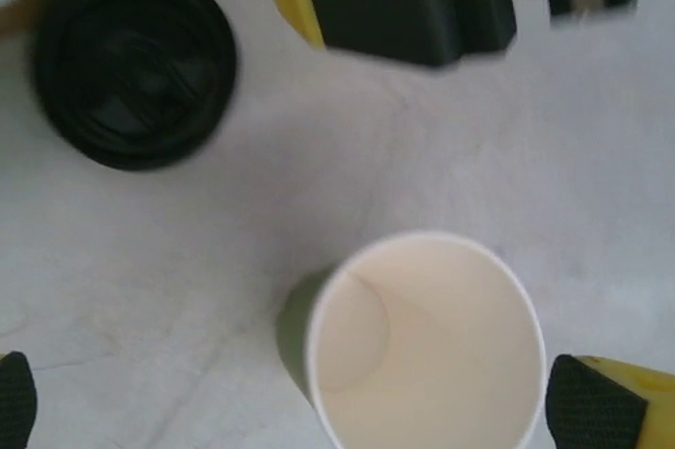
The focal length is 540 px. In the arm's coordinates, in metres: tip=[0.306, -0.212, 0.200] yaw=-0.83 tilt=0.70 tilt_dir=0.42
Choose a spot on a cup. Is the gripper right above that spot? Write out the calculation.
Cup: at (426, 361)
Where the gripper would land: (194, 327)
Offset right in the picture ≈ 0.104 m
Offset up in the picture ≈ -0.015 m
Picture right, in the arm's axes = (cos(yaw), sin(yaw)) = (cos(-0.83), sin(-0.83)) = (0.675, -0.738)
Picture up, in the arm's axes = (-sin(yaw), cos(yaw)) = (0.738, 0.675)
Move = offset right × picture right + offset up × picture up = 0.104 × (0.675, -0.738) + (-0.015) × (0.738, 0.675) = (0.059, -0.087) m
Target = tip + move = (0.306, -0.212) + (0.059, -0.087) = (0.365, -0.299) m
Length of the move = √(0.059² + (-0.087)²) = 0.105 m
Lined up (within 0.02 m)? 0.105 ≥ 0.02, so no
